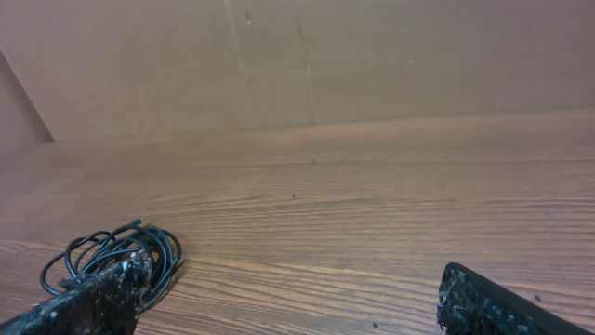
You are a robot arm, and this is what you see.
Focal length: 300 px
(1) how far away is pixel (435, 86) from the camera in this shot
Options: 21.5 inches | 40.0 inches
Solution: 21.5 inches
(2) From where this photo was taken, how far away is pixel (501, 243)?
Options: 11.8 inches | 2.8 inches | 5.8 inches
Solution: 11.8 inches
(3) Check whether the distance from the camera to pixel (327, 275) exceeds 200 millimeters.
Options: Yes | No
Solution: Yes
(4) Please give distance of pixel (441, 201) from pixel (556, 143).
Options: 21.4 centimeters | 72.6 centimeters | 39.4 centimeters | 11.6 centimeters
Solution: 21.4 centimeters
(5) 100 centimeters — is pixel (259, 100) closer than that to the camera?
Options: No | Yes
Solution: Yes
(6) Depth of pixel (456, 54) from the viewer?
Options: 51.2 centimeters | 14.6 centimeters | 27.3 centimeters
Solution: 51.2 centimeters
